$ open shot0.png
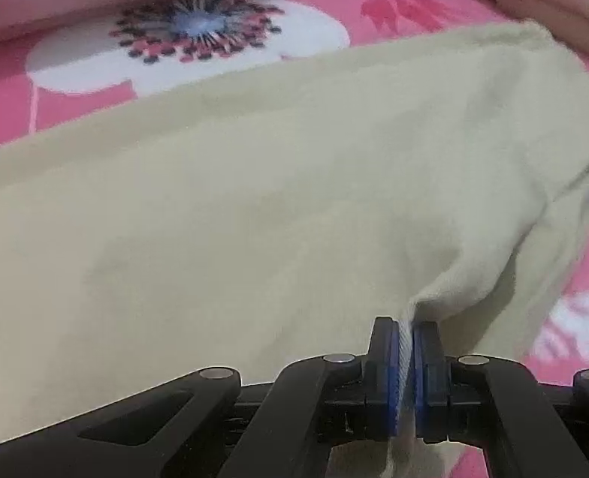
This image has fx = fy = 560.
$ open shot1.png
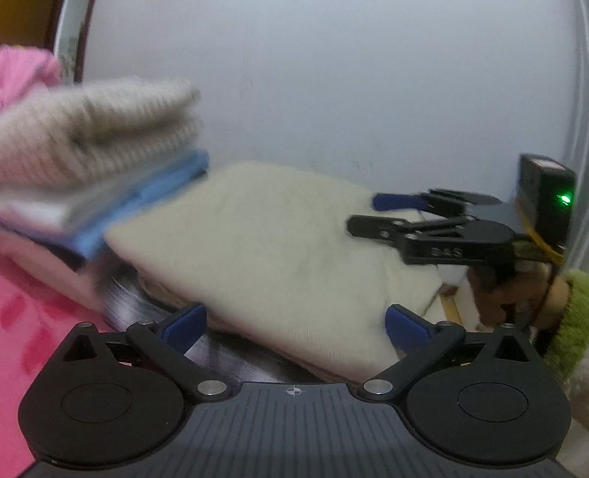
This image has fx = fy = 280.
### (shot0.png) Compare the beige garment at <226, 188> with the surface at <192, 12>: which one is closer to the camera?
Should be the beige garment at <226, 188>.

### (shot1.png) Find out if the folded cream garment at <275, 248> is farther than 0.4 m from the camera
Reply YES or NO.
NO

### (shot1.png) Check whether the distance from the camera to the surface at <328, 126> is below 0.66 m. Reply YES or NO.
NO

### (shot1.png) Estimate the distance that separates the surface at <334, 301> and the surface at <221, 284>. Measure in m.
It comes to 0.069 m.

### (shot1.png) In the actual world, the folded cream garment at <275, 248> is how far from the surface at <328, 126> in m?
Somewhere around 0.989 m.

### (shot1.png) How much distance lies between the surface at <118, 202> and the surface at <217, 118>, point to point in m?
Around 1.071 m.

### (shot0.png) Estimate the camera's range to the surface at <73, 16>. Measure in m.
0.366 m.

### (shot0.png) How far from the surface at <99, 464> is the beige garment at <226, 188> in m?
I get 0.183 m.

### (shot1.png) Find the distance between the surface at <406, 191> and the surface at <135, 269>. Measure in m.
Somewhere around 1.082 m.

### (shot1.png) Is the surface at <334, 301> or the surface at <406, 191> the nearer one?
It's the surface at <334, 301>.

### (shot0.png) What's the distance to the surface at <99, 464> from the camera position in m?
The surface at <99, 464> sits about 0.072 m away.

